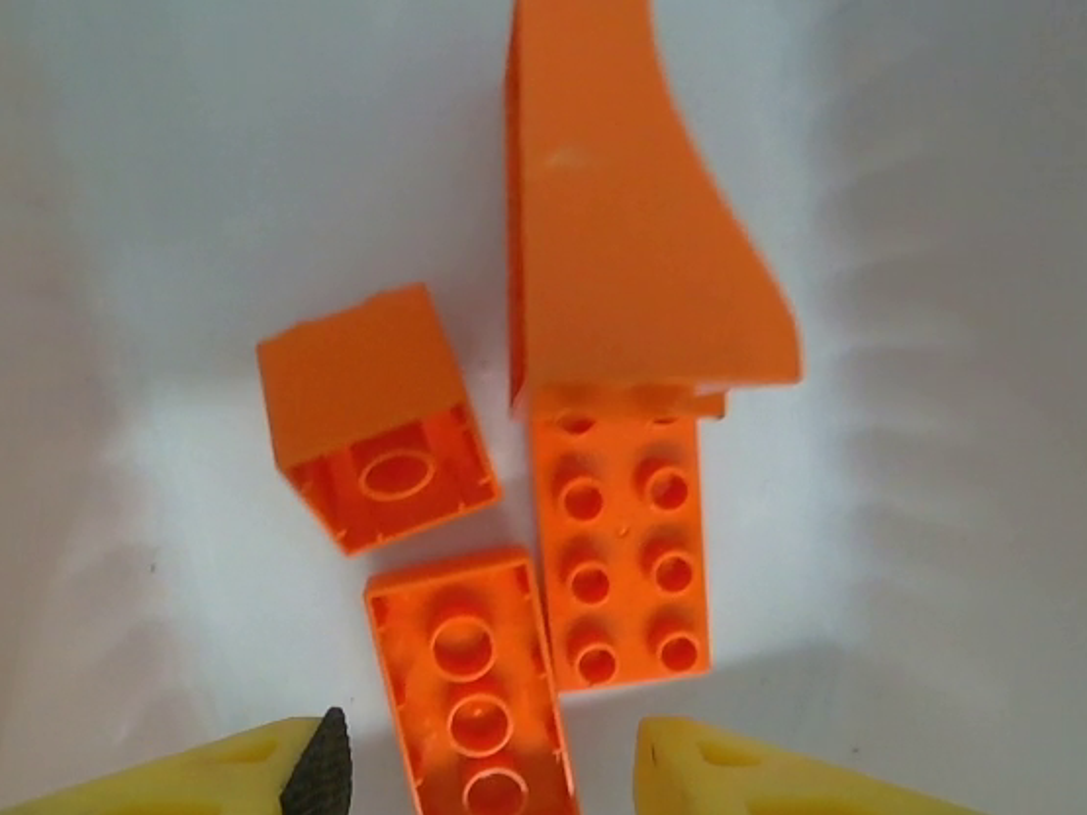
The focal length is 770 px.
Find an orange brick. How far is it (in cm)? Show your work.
Pixel: (459, 631)
Opposite edges: (398, 733), (555, 700)
Size in the image = √((555 - 398)² + (733 - 700)²) = 160 px
True size ≈ 3.1 cm
Depth = focal length · true size / size in the image = 770 · 3.1 / 160 = 14.9 cm
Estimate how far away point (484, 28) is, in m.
0.138
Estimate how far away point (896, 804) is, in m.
0.066
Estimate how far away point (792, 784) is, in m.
0.070
